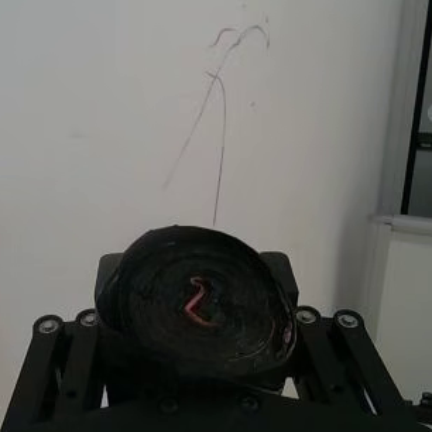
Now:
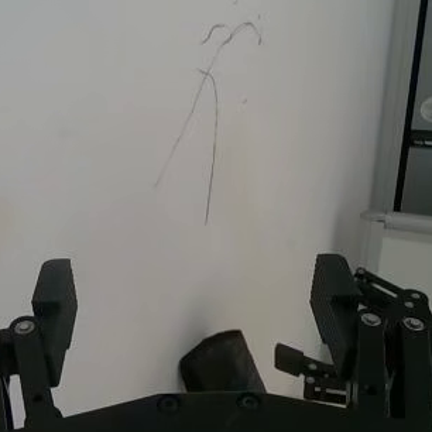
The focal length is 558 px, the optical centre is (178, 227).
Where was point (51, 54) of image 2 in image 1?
[65, 57]
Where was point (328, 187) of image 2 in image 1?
[335, 189]
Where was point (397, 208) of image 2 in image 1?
[404, 210]
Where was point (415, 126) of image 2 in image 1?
[423, 129]
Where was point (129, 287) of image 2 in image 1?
hidden
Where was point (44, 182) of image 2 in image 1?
[57, 182]
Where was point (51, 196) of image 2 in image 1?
[64, 196]
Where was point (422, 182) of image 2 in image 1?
[429, 185]
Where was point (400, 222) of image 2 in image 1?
[406, 224]
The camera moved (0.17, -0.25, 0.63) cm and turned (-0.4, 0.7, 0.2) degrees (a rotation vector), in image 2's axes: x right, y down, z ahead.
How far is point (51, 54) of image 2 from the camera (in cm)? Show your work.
Match in image 1: (65, 57)
Lens distortion: small
With the camera's turn undone = (65, 57) rotated by (0.4, -0.7, -0.2) degrees = (57, 53)
Parallax in x = 57 - 51 = 6 px, too small to triangulate
Depth by eye ~ 26.7 cm
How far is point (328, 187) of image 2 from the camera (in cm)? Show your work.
Match in image 1: (335, 189)
Lens distortion: small
With the camera's turn undone = (335, 189) rotated by (0.4, -0.7, -0.2) degrees = (328, 185)
Parallax in y = 185 - 187 = -2 px, too small to triangulate
Depth by eye ~ 74.4 cm
